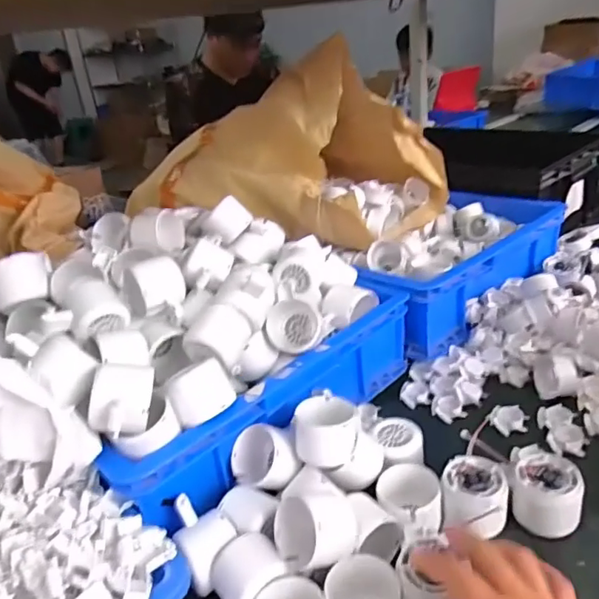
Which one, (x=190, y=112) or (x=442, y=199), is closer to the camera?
(x=442, y=199)

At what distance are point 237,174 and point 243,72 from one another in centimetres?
117.2

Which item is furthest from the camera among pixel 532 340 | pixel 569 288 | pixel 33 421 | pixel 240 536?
pixel 569 288

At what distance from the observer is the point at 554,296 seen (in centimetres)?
74.5

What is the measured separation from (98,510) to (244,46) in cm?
179.2

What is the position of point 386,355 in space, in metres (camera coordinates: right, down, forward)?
(0.113, 0.073, 0.707)

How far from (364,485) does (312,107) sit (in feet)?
2.27

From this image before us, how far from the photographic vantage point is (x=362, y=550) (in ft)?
1.48

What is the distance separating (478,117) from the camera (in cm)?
208.3

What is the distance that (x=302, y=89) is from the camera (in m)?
1.02

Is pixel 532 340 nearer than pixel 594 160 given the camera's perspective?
Yes

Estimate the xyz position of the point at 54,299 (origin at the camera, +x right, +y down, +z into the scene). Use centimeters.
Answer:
(-26.1, 0.0, 57.7)

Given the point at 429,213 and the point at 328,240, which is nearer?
the point at 328,240

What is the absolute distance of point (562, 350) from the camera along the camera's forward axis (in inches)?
27.84

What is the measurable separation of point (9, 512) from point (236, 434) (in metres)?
0.20

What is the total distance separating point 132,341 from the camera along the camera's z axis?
1.809ft

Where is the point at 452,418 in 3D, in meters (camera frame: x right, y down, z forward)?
(0.185, 0.144, 0.657)

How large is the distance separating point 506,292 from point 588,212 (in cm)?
49.3

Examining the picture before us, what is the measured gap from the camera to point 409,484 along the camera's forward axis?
1.708ft

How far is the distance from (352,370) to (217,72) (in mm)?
1619

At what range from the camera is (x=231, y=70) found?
1963 mm

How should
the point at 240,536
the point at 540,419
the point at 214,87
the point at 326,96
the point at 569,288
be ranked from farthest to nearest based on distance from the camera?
the point at 214,87, the point at 326,96, the point at 569,288, the point at 540,419, the point at 240,536

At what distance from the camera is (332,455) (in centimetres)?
51.2
